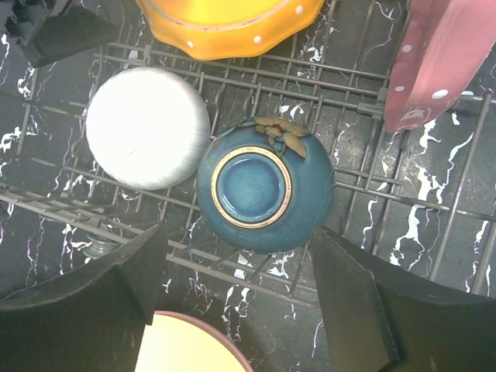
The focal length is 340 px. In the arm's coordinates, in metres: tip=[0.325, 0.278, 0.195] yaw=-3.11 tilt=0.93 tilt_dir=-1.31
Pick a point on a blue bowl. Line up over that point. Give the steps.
Blue bowl: at (265, 168)
Spot straight below the gripper: (276, 218)
Offset right in the picture ≈ -0.008 m
Offset up in the picture ≈ 0.036 m
Picture right, in the arm's axes = (cos(yaw), sin(yaw)) = (cos(-3.11), sin(-3.11)) = (-1.000, -0.032)
Picture up, in the arm's axes = (-sin(yaw), cos(yaw)) = (0.032, -1.000)
Move = offset right × picture right + offset up × picture up = -0.008 × (-1.000, -0.032) + 0.036 × (0.032, -1.000) = (0.009, -0.036) m
Target = tip + move = (0.325, 0.278) + (0.009, -0.036) = (0.334, 0.242) m
Length of the move = √(0.009² + (-0.036)²) = 0.037 m
Lined up already (within 0.02 m)? 0.037 ≥ 0.02, so no
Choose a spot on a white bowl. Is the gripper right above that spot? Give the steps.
White bowl: at (146, 114)
Spot straight below the gripper: (276, 218)
Offset right in the picture ≈ -0.105 m
Offset up in the picture ≈ 0.083 m
Picture right, in the arm's axes = (cos(yaw), sin(yaw)) = (cos(-3.11), sin(-3.11)) = (-1.000, -0.032)
Picture up, in the arm's axes = (-sin(yaw), cos(yaw)) = (0.032, -1.000)
Move = offset right × picture right + offset up × picture up = -0.105 × (-1.000, -0.032) + 0.083 × (0.032, -1.000) = (0.108, -0.080) m
Target = tip + move = (0.325, 0.278) + (0.108, -0.080) = (0.433, 0.198) m
Length of the move = √(0.108² + (-0.080)²) = 0.134 m
Lined up (within 0.02 m)? 0.134 ≥ 0.02, so no
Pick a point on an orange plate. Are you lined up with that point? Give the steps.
Orange plate: at (218, 29)
Spot straight below the gripper: (276, 218)
Offset right in the picture ≈ -0.048 m
Offset up in the picture ≈ 0.152 m
Picture right, in the arm's axes = (cos(yaw), sin(yaw)) = (cos(-3.11), sin(-3.11)) = (-1.000, -0.032)
Picture up, in the arm's axes = (-sin(yaw), cos(yaw)) = (0.032, -1.000)
Move = offset right × picture right + offset up × picture up = -0.048 × (-1.000, -0.032) + 0.152 × (0.032, -1.000) = (0.053, -0.150) m
Target = tip + move = (0.325, 0.278) + (0.053, -0.150) = (0.378, 0.128) m
Length of the move = √(0.053² + (-0.150)²) = 0.159 m
Lined up (within 0.02 m)? 0.159 ≥ 0.02, so no
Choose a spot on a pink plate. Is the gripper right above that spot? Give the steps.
Pink plate: at (455, 26)
Spot straight below the gripper: (276, 218)
Offset right in the picture ≈ 0.087 m
Offset up in the picture ≈ 0.081 m
Picture right, in the arm's axes = (cos(yaw), sin(yaw)) = (cos(-3.11), sin(-3.11)) = (-1.000, -0.032)
Picture up, in the arm's axes = (-sin(yaw), cos(yaw)) = (0.032, -1.000)
Move = offset right × picture right + offset up × picture up = 0.087 × (-1.000, -0.032) + 0.081 × (0.032, -1.000) = (-0.084, -0.084) m
Target = tip + move = (0.325, 0.278) + (-0.084, -0.084) = (0.241, 0.194) m
Length of the move = √((-0.084)² + (-0.084)²) = 0.119 m
Lined up (within 0.02 m)? 0.119 ≥ 0.02, so no
